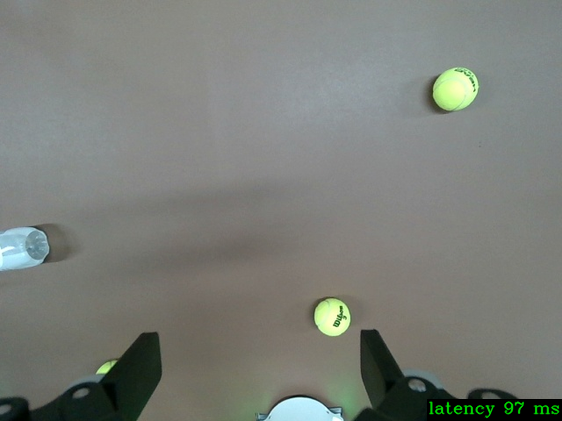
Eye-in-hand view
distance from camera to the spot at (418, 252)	65.4 centimeters
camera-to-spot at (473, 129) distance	59.8 centimeters
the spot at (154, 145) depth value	61.1 centimeters
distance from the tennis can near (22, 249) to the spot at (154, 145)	29.1 centimeters
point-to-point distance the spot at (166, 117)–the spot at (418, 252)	53.1 centimeters
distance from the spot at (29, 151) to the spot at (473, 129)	80.2 centimeters
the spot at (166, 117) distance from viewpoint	59.9 centimeters
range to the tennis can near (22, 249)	58.7 centimeters
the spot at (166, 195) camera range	63.3 centimeters
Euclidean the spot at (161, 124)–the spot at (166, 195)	13.0 centimeters
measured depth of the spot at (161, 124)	60.2 centimeters
